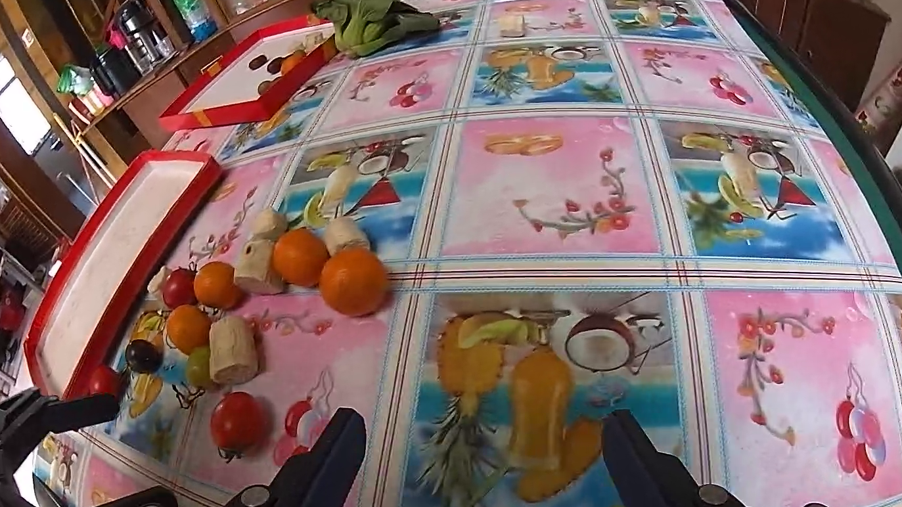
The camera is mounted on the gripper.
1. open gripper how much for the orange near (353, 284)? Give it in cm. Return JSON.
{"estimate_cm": 3.6}
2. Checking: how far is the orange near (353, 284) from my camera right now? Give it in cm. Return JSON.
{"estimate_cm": 19.7}
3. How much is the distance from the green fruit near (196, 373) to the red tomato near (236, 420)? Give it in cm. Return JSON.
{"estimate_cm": 5.4}
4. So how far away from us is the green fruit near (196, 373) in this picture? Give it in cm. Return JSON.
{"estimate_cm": 19.7}
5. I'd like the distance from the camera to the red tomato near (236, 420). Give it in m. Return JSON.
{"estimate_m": 0.174}
